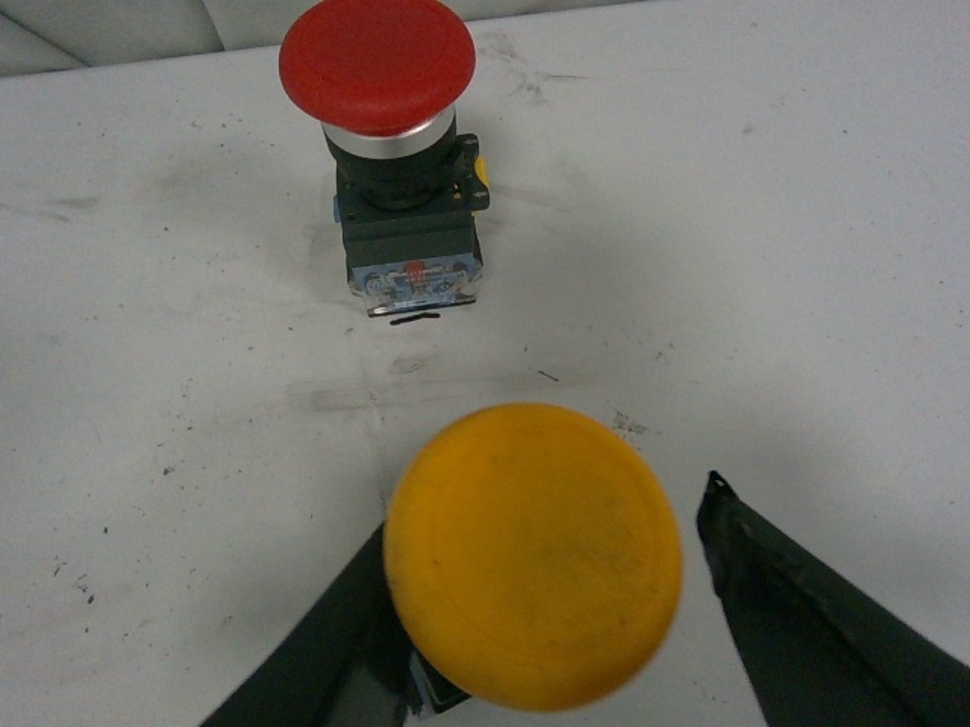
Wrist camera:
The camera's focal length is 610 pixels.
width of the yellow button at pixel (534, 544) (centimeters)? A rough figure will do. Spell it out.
Four centimetres
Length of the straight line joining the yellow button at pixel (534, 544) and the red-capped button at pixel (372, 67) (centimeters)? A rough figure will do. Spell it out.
Nine centimetres
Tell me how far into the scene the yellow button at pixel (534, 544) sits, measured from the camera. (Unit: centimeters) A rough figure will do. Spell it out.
Seven centimetres
